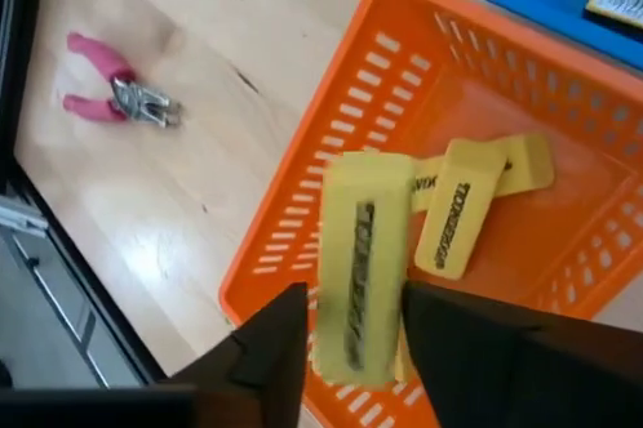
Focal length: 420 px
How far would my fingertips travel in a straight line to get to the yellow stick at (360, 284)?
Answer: Roughly 0.8 cm
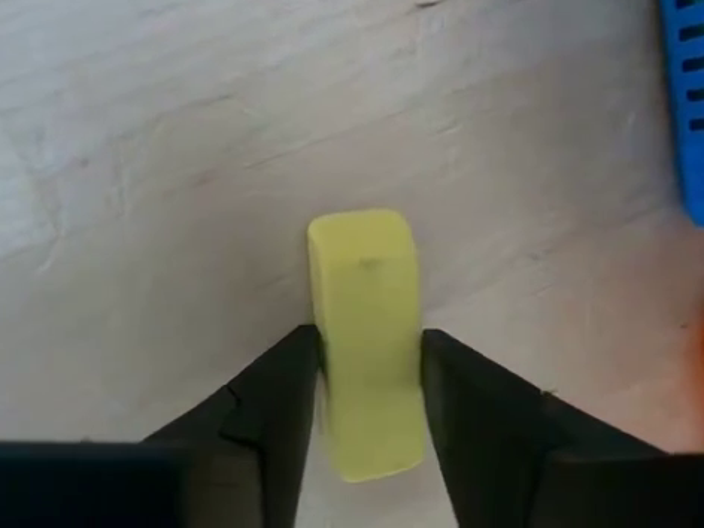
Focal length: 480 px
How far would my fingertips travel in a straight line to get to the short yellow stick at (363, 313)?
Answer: Roughly 1.7 cm
